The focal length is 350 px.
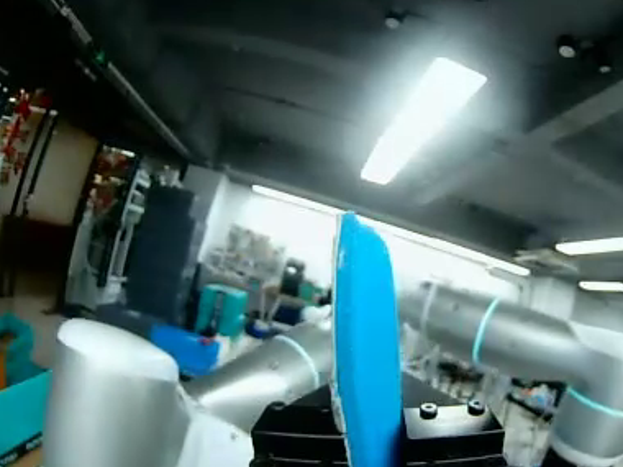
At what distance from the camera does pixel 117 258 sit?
145.89 inches

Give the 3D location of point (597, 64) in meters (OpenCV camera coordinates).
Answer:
(1.839, -1.221, 1.537)

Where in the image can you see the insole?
(369,403)

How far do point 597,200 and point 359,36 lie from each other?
3.820 metres

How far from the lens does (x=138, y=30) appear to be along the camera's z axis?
267.8 cm

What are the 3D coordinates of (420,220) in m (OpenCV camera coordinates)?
(1.959, -0.247, 6.045)

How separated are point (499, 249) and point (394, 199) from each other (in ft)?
7.253

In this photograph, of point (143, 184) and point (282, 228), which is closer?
point (143, 184)

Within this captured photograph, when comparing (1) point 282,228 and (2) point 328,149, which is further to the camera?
(1) point 282,228

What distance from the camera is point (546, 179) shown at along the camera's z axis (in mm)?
3756

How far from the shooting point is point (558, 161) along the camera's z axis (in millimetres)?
2798

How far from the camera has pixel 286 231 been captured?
666.0 cm

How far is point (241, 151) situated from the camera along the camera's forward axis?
21.188 ft

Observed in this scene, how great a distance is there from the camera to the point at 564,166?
281.6cm

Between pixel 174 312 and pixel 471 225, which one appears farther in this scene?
pixel 471 225

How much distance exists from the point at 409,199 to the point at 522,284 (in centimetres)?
280.9

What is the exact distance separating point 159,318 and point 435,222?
5353 millimetres

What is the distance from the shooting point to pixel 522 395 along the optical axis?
197.6 cm
